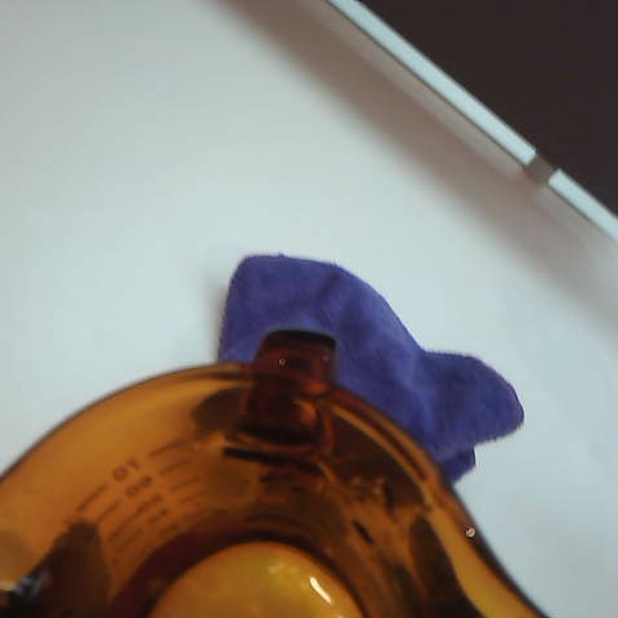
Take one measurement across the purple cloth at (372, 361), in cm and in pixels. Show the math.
Physical size ≈ 15.0 cm
Opposite edges: (229, 286), (507, 432)
Apparent size = √((507 - 229)² + (432 - 286)²) = 314 px
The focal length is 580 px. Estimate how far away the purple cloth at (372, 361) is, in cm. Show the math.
Distance = focal length × physical size / apparent size = 580 × 15.0 / 314 = 27.7 cm
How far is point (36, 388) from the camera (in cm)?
25.2
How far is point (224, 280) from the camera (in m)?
0.322
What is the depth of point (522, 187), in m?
0.492
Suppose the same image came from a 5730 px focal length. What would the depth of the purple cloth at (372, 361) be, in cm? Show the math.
Distance = focal length × physical size / apparent size = 5730 × 15.0 / 314 = 273.7 cm
